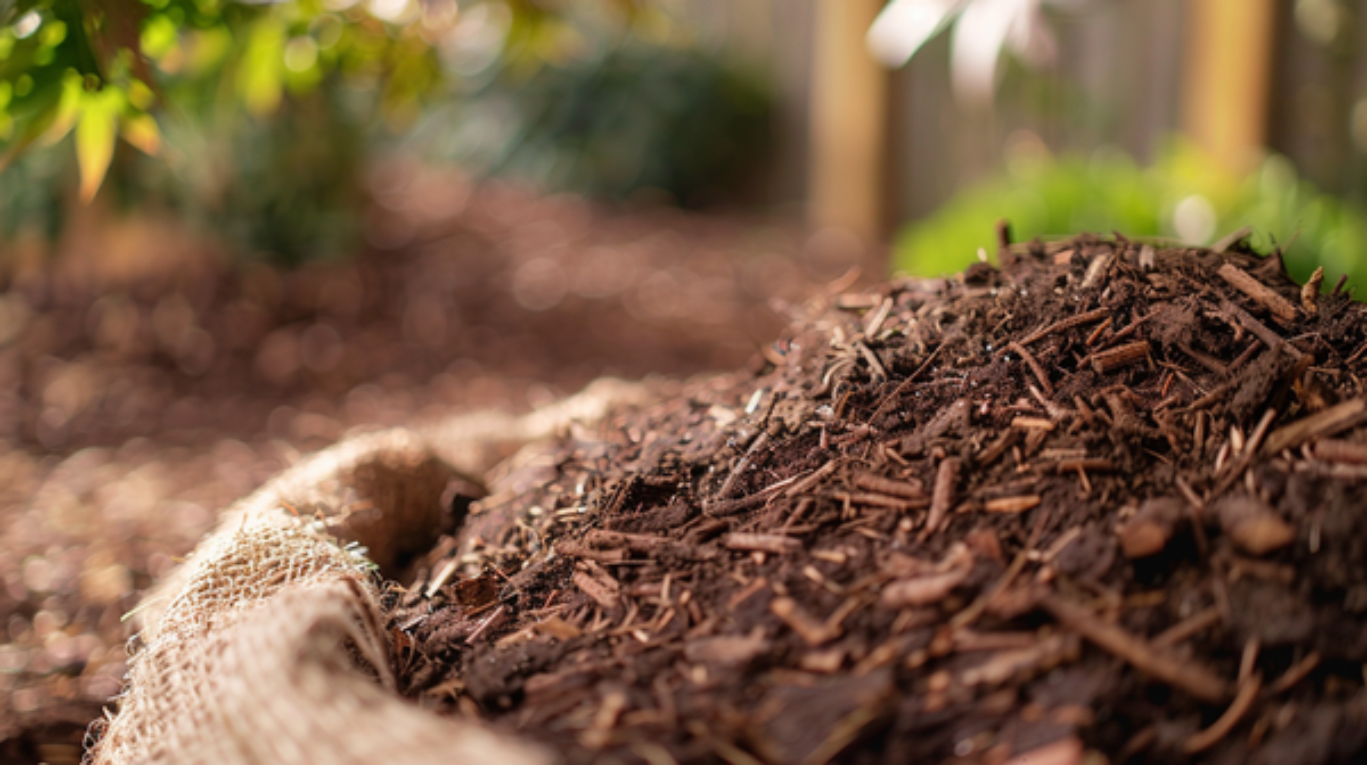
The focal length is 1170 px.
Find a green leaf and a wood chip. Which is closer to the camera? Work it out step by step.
Green leaf: at (94, 140), depth ≈ 52.9 cm
Wood chip: at (1140, 652), depth ≈ 33.6 cm
Depths: 33.6 < 52.9
Answer: wood chip
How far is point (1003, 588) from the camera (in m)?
0.352
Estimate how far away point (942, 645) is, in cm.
34.4
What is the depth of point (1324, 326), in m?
0.418
